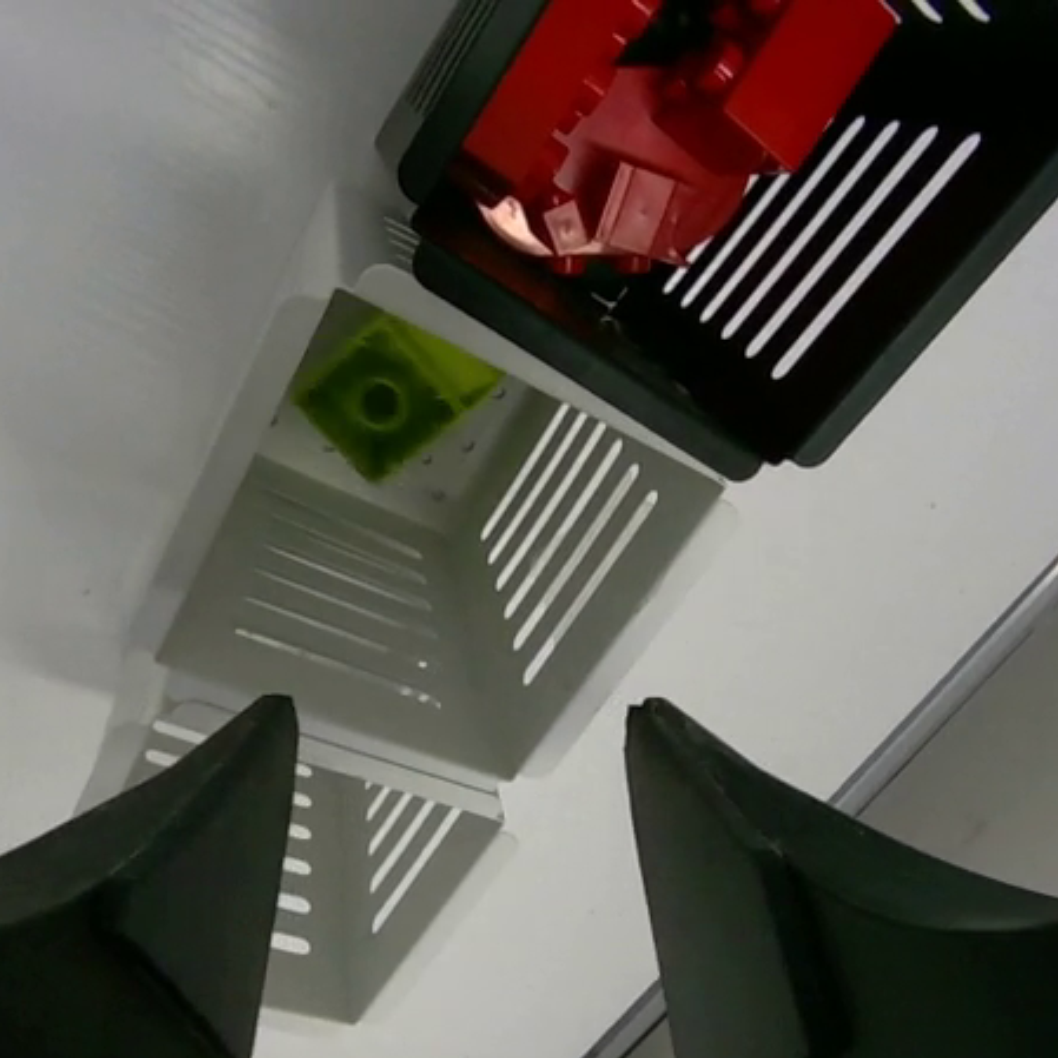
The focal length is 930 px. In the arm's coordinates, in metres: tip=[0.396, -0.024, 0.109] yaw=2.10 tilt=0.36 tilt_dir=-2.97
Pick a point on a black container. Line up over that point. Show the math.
Black container: at (981, 111)
Spot straight below the gripper: (407, 452)
Gap right in the picture ≈ 0.093 m
Gap up in the picture ≈ 0.084 m
Picture right, in the arm's axes = (cos(yaw), sin(yaw)) = (cos(2.10), sin(2.10)) = (-0.505, 0.863)
Picture up, in the arm's axes = (-sin(yaw), cos(yaw)) = (-0.863, -0.505)
Move = gap right × picture right + gap up × picture up = 0.093 × (-0.505, 0.863) + 0.084 × (-0.863, -0.505) = (-0.119, 0.038) m
New position = tip + move = (0.396, -0.024) + (-0.119, 0.038) = (0.277, 0.014) m
Distance to move = √((-0.119)² + 0.038²) = 0.125 m
Lined up before moving (within 0.02 m)? 0.125 ≥ 0.02, so no
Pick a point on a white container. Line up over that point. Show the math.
White container: at (446, 613)
Spot straight below the gripper: (407, 452)
Gap right in the picture ≈ 0.007 m
Gap up in the picture ≈ -0.032 m
Picture right, in the arm's axes = (cos(yaw), sin(yaw)) = (cos(2.10), sin(2.10)) = (-0.505, 0.863)
Picture up, in the arm's axes = (-sin(yaw), cos(yaw)) = (-0.863, -0.505)
Move = gap right × picture right + gap up × picture up = 0.007 × (-0.505, 0.863) + (-0.032) × (-0.863, -0.505) = (0.024, 0.022) m
New position = tip + move = (0.396, -0.024) + (0.024, 0.022) = (0.420, -0.002) m
Distance to move = √(0.024² + 0.022²) = 0.033 m
Lined up before moving (within 0.02 m)? 0.033 ≥ 0.02, so no
